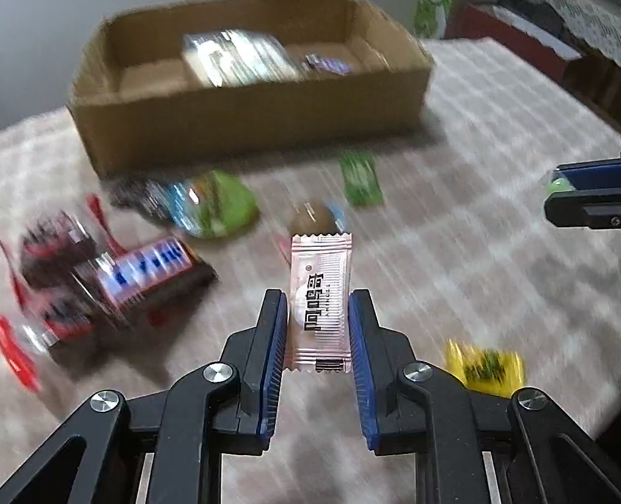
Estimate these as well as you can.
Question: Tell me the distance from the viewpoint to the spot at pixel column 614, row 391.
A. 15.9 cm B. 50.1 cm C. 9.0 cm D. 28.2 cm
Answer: A

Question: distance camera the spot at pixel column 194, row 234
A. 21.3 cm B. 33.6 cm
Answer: A

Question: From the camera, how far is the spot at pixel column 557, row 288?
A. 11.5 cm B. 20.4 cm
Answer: B

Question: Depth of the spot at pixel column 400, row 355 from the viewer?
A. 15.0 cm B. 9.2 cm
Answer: B

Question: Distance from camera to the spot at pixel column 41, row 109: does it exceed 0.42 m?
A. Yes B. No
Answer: A

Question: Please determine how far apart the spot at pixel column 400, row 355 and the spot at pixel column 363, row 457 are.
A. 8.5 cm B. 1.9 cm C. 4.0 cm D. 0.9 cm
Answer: A

